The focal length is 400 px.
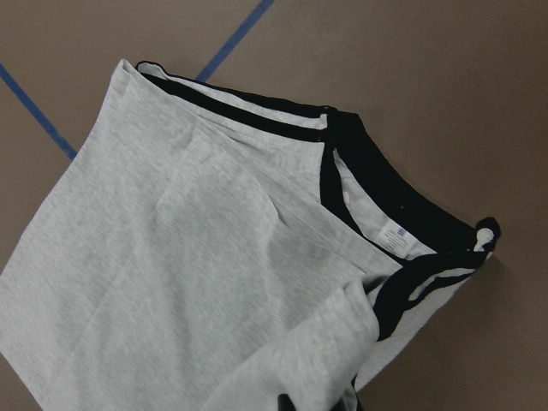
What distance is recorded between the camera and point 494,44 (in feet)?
0.986

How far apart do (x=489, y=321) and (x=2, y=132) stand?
497mm

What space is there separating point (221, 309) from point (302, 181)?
0.131m

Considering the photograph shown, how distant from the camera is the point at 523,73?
0.293 metres

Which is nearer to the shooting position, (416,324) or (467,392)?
(416,324)

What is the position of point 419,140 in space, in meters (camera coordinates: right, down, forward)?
(0.113, -0.050, 0.309)

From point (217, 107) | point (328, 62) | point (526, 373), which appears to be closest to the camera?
point (526, 373)

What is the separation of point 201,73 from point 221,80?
0.072 feet

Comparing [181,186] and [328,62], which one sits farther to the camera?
[181,186]

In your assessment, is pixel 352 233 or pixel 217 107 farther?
pixel 217 107

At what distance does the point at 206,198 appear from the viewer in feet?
1.156

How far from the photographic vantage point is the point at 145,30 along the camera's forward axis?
38.8 centimetres

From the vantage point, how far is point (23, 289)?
1.320ft

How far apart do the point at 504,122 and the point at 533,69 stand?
0.144 ft

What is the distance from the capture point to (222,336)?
341mm

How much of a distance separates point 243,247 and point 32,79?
299 millimetres

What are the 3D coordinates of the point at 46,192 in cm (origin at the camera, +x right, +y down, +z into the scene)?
(-23.4, -1.2, 40.5)

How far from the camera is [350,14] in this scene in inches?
13.11

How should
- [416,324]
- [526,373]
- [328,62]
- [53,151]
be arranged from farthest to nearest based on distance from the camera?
[53,151]
[328,62]
[526,373]
[416,324]

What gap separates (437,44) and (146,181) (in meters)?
0.275

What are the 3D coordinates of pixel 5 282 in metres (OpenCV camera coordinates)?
(-0.280, 0.081, 0.410)

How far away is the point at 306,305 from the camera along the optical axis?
32.1 centimetres

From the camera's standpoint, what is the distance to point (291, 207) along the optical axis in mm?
331
